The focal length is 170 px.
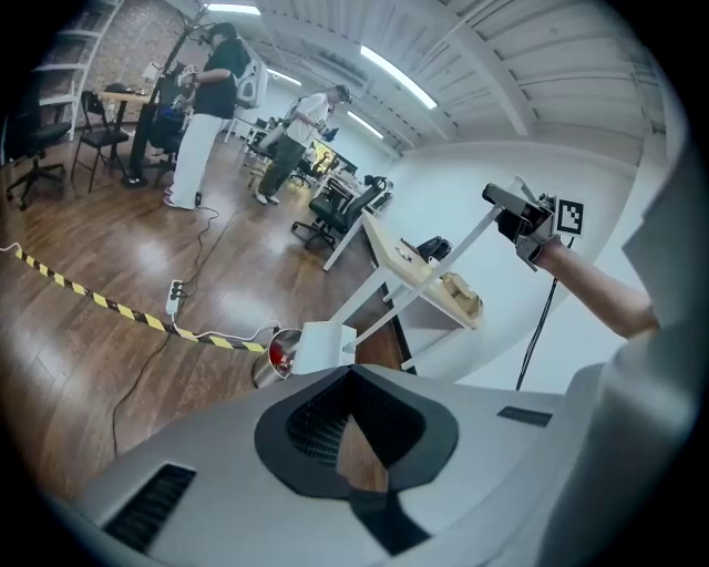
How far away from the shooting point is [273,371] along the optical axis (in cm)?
53.7

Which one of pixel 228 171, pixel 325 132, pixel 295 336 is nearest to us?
pixel 295 336

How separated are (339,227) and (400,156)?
4.578m

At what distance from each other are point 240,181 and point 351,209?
1.833 meters

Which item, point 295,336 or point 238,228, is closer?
point 295,336

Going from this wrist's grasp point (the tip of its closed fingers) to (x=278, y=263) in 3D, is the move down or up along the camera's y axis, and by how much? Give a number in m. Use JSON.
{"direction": "up", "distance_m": 0.193}

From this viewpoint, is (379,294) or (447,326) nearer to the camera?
(447,326)

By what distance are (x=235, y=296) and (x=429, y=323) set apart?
5.269 ft

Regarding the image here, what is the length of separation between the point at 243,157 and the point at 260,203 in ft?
7.784

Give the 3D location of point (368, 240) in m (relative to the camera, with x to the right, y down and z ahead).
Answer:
(0.398, -0.852, 3.673)

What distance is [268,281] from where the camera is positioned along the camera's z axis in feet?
3.911

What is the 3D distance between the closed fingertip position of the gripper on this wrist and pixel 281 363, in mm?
897

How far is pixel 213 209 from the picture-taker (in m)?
1.290

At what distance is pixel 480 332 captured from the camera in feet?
3.419

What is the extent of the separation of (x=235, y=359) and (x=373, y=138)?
6.010 meters

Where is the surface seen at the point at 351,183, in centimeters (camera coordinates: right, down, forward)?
(2.7, -218.8, 351.4)

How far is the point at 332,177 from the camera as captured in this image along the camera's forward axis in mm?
3046

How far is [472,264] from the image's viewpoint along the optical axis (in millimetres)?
1349

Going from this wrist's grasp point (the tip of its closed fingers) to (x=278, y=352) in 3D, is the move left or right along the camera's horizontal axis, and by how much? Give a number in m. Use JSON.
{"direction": "left", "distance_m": 0.392}

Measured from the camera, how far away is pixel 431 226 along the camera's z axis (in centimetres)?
209.8

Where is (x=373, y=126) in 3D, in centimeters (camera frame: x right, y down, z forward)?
(69.3, -452.3, 391.5)

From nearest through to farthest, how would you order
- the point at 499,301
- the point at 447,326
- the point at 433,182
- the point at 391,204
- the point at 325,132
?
the point at 499,301 → the point at 447,326 → the point at 325,132 → the point at 433,182 → the point at 391,204

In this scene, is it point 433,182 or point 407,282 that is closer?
point 407,282

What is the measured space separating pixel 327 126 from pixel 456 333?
245.4 centimetres

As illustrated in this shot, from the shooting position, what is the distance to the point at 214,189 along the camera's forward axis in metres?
1.512

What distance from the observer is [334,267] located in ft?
6.456

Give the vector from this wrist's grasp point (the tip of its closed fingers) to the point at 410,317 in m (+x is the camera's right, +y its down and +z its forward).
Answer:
(0.636, 0.363, 1.602)
